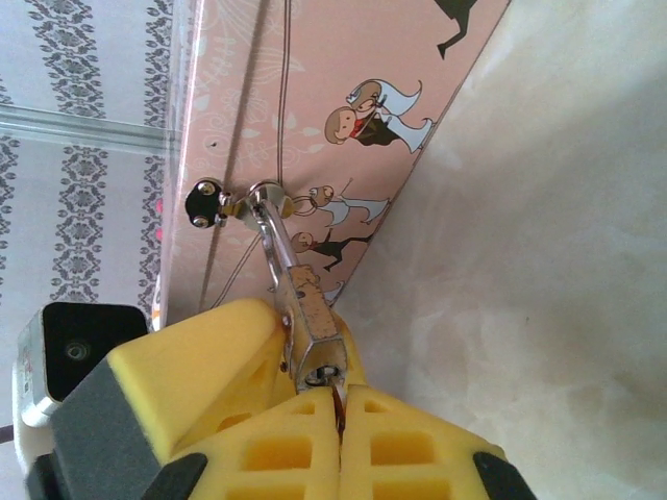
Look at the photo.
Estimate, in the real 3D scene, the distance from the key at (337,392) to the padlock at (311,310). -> About 2.0 cm.
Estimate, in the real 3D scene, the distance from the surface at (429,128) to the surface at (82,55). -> About 62.6 cm.
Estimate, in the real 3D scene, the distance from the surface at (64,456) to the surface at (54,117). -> About 78.5 cm.
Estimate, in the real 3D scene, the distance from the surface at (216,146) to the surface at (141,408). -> About 7.9 cm.
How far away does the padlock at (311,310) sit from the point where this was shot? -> About 9.8 cm.
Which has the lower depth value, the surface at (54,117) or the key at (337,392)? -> The key at (337,392).
